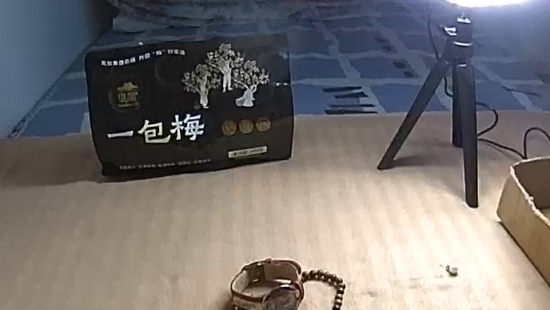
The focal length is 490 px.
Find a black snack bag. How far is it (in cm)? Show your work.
Location: (211, 104)
Edges: (90, 114), (291, 96)
Size in pixels = sqrt((291 - 90)^2 + (114 - 96)^2) = 202 px
Physical size ≈ 23.3 cm
Distance from the camera = focal length * physical size / size in pixels = 490 * 23.3 / 202 = 56.5 cm
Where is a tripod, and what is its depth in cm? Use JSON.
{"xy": [456, 61], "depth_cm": 49.1}
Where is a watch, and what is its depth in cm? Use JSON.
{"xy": [269, 288], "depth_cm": 42.0}
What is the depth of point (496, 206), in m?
0.518
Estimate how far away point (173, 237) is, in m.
0.482
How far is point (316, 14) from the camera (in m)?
1.176
